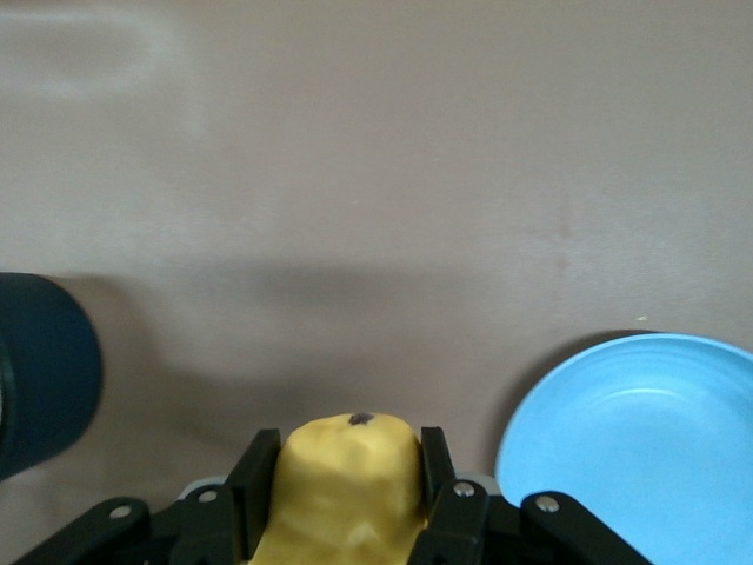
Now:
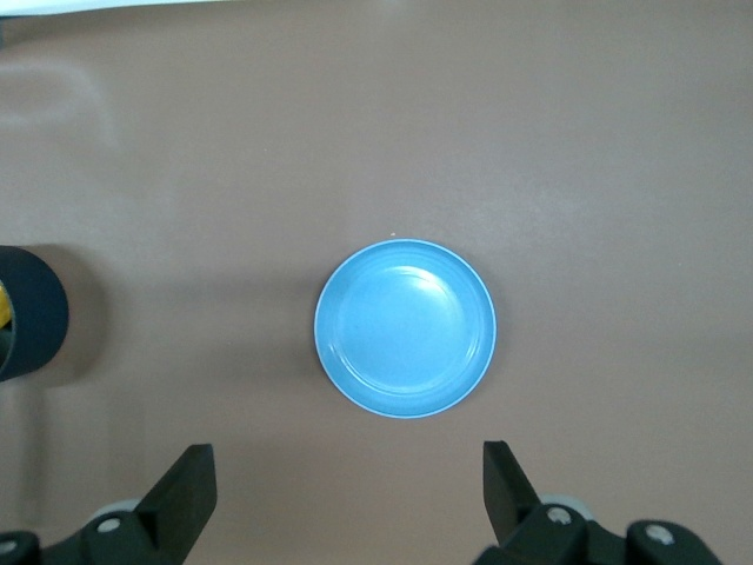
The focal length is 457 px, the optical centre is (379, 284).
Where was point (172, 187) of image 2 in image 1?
[280, 205]
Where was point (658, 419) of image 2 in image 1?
out of view
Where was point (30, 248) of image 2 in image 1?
[63, 281]
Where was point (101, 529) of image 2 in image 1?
on the gripper
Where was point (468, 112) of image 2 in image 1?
out of view
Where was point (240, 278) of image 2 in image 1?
[372, 358]
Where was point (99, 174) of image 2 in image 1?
[174, 177]
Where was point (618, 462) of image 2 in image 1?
out of view
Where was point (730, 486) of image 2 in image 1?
out of view
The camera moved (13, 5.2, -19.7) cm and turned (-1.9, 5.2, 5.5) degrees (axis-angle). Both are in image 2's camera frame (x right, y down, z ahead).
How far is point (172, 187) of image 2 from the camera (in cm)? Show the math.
Same point in image 1: (280, 205)
Lens distortion: small
Without the rotation = (280, 205) rotated by (1.9, -5.2, -5.5) degrees = (227, 199)
Disparity in x = 227 − 172 = 55 px
Pixels from centre = 227 − 379 = -152 px
Depth = (focal length × move right − pixels from centre × move ahead) ÷ disparity = (457 × 13 − (-152) × (-19.7)) ÷ 55 = (5941 − 2994.4) ÷ 55 = 2946.6 ÷ 55 = 53.6 cm
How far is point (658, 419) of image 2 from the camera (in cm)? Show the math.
Same point in image 1: out of view, so can't triangulate
Estimated depth ≈ 50.1 cm
